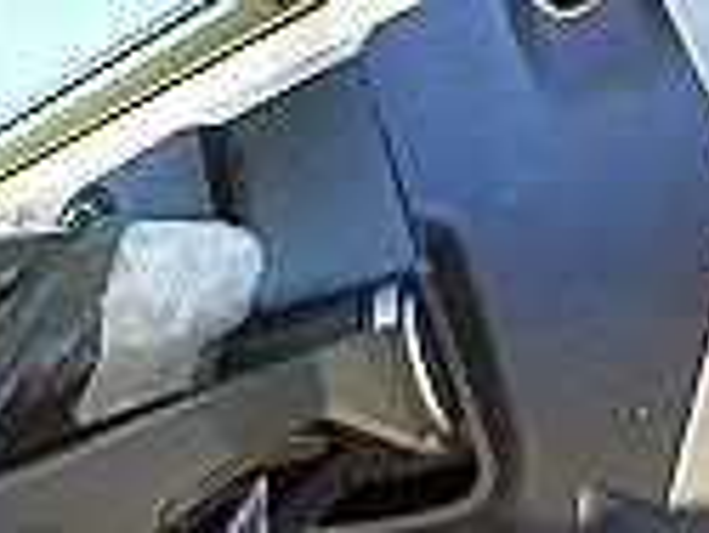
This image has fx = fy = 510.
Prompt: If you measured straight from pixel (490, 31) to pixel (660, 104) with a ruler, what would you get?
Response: 14.2 cm

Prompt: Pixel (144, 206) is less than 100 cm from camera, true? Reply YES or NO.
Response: YES

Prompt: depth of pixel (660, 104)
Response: 35.5 cm

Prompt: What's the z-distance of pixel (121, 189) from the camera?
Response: 58.5 cm

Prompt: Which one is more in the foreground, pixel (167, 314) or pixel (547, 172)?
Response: pixel (167, 314)

